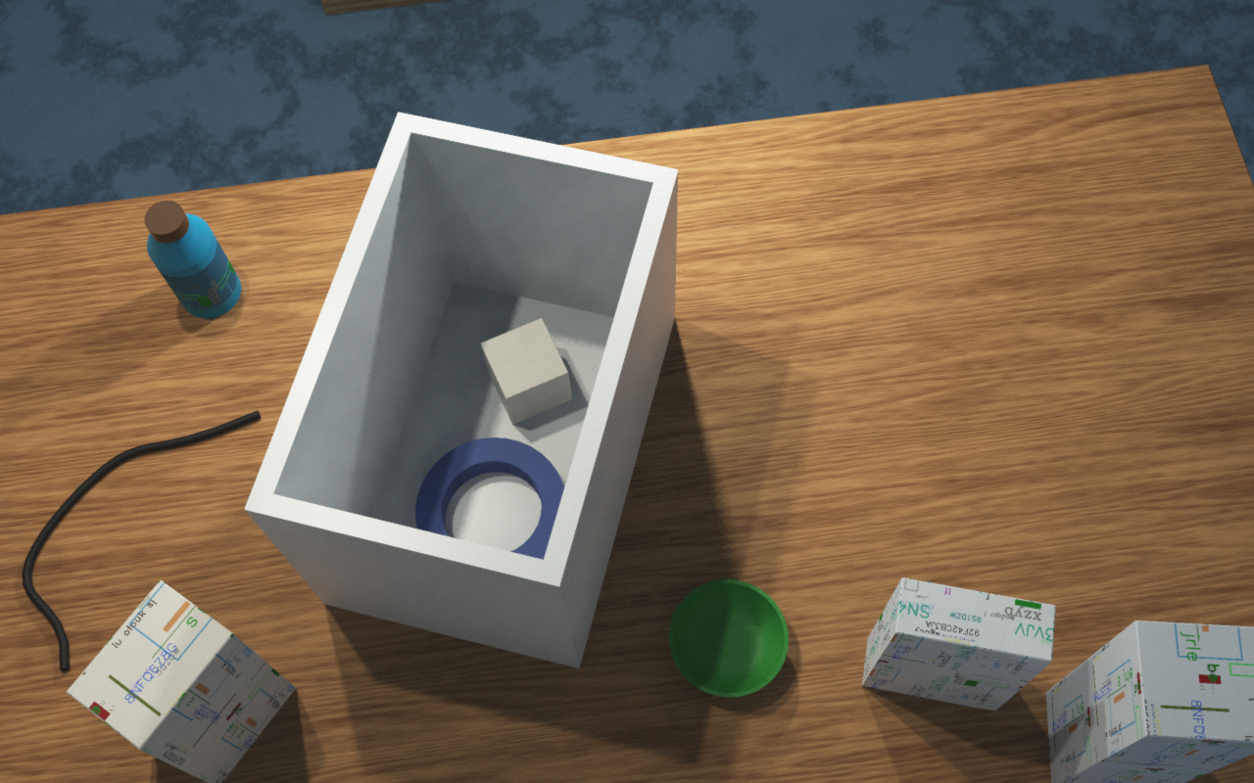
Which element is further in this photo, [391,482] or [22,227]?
[22,227]

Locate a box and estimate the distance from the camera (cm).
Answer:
(182,687), 85.6 cm

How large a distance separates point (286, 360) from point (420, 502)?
0.183m

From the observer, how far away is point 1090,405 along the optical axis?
3.601 ft

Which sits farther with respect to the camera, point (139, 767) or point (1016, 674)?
point (139, 767)

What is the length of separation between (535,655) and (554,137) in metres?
1.270

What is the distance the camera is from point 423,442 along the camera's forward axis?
1094 millimetres

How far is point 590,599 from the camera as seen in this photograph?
3.254ft

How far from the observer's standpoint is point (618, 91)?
2.175 metres

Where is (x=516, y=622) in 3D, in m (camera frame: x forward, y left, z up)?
(0.937, 0.075, -0.157)

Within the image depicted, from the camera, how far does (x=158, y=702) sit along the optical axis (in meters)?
0.853

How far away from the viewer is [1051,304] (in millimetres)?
1134

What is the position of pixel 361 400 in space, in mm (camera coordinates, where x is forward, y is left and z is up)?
(978, 188, -7)

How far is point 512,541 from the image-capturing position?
3.475 feet

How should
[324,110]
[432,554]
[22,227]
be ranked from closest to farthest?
1. [432,554]
2. [22,227]
3. [324,110]

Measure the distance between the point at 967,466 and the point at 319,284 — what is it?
1.802 ft

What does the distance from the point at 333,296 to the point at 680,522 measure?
1.075 ft

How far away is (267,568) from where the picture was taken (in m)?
1.058
